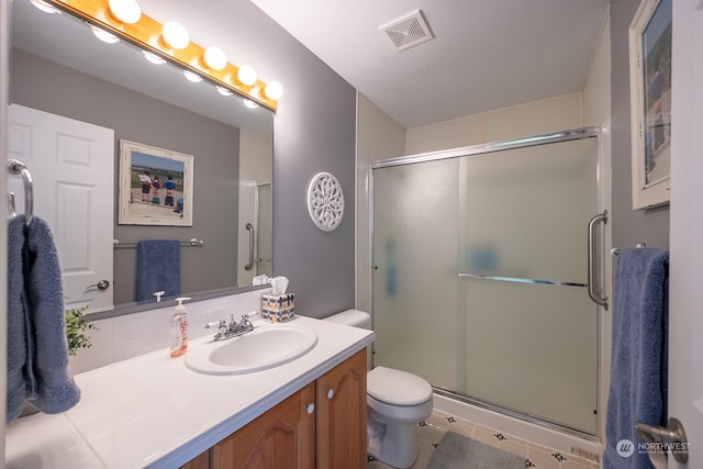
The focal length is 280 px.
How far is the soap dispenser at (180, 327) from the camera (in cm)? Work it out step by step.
Edge pixels: (181, 297), (178, 356)
Actual size ≈ 21.8 cm
Size in pixels = √((181 − 178)² + (356 − 297)²) = 59 px
Depth = focal length × actual size ÷ size in pixels = 280 × 21.8 ÷ 59 = 103.5 cm
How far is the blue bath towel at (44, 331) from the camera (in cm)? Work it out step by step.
Edge pixels: (44, 221), (43, 412)
Actual size ≈ 34.9 cm
Size in pixels = √((44 − 43)² + (412 − 221)²) = 191 px
Depth = focal length × actual size ÷ size in pixels = 280 × 34.9 ÷ 191 = 51.2 cm
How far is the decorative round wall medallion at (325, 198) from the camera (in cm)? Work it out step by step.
Edge pixels: (322, 172), (329, 232)
Actual size ≈ 39.0 cm
Size in pixels = √((329 − 322)² + (232 − 172)²) = 60 px
Depth = focal length × actual size ÷ size in pixels = 280 × 39.0 ÷ 60 = 182.0 cm
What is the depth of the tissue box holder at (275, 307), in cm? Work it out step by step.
Edge pixels: (260, 307), (294, 307)
Actual size ≈ 16.7 cm
Size in pixels = 294 − 260 = 34 px
Depth = focal length × actual size ÷ size in pixels = 280 × 16.7 ÷ 34 = 137.5 cm
